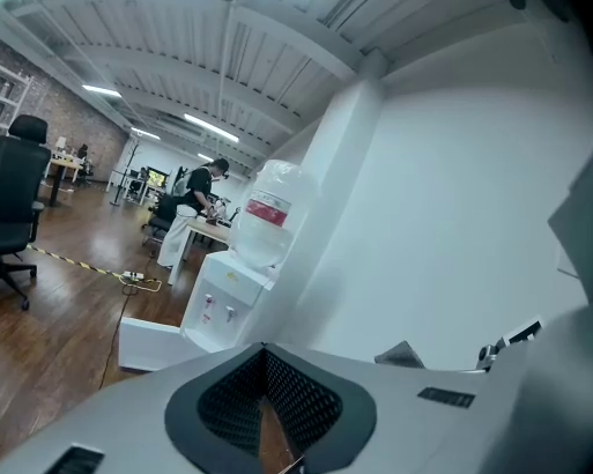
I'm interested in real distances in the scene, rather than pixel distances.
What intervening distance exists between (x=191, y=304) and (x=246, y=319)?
0.258 m

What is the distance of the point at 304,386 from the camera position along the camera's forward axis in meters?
0.061

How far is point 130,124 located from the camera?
2.994m

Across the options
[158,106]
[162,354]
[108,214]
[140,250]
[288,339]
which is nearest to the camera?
[162,354]

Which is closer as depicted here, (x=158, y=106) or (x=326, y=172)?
(x=326, y=172)

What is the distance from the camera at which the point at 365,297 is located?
2.665ft

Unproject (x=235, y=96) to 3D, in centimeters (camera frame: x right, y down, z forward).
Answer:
(-84.6, -219.4, 222.9)

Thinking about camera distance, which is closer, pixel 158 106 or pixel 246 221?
pixel 246 221

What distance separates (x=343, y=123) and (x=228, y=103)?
2930 millimetres

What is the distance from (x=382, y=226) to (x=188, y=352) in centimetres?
118.3

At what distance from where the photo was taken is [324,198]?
1.149 meters

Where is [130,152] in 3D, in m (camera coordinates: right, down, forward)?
(-4.329, -2.479, 3.251)

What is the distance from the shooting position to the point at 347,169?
3.891 feet

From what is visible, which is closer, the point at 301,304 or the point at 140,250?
the point at 301,304

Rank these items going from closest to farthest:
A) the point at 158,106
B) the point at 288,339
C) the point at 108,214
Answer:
the point at 288,339, the point at 108,214, the point at 158,106

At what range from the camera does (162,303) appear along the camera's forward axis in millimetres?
1191

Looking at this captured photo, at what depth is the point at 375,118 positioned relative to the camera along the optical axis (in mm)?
1225

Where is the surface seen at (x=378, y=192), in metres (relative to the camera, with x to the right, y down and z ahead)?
(0.491, -0.268, 1.019)

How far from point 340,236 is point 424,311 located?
0.671 m

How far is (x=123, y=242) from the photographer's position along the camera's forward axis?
5.520 ft

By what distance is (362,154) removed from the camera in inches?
48.12

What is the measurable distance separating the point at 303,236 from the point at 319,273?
27.3cm

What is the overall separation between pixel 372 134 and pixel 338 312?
128.4cm
